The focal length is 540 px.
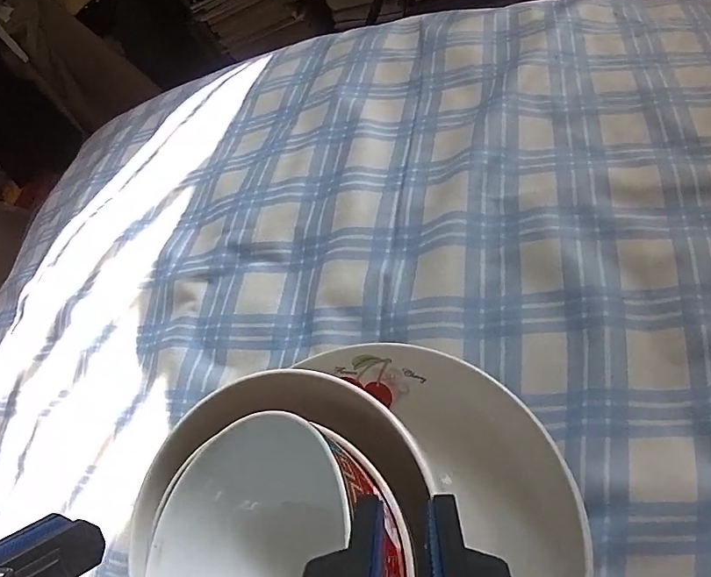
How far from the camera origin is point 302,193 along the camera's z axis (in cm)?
35.5

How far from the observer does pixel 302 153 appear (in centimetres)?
37.9

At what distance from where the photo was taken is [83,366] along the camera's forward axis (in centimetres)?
36.3

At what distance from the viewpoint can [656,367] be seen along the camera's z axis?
20.4 centimetres

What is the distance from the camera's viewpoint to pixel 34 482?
331 millimetres

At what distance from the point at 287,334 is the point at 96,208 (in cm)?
30.6

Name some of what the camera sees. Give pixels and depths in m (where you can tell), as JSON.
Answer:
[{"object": "plain white plate", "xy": [506, 508]}, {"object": "cherry-printed plate", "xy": [492, 459], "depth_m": 0.198}, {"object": "bowl", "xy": [247, 520], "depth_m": 0.180}, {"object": "blue plaid cloth", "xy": [668, 231], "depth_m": 0.237}]

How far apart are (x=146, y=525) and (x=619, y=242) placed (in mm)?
253

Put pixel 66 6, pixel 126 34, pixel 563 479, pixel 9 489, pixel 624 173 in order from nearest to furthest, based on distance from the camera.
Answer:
pixel 563 479
pixel 624 173
pixel 9 489
pixel 66 6
pixel 126 34

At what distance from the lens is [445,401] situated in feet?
0.710

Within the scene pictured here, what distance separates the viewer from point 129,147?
0.537 m

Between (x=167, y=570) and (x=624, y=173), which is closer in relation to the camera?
(x=167, y=570)

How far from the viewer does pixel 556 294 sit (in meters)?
0.245

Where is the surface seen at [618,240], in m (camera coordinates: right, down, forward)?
(0.128, -0.027, 0.245)

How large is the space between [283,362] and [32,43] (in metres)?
1.061

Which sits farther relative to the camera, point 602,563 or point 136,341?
point 136,341

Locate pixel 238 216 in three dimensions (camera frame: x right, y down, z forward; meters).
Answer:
(-0.081, -0.051, 0.370)

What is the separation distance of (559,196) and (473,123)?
0.089m
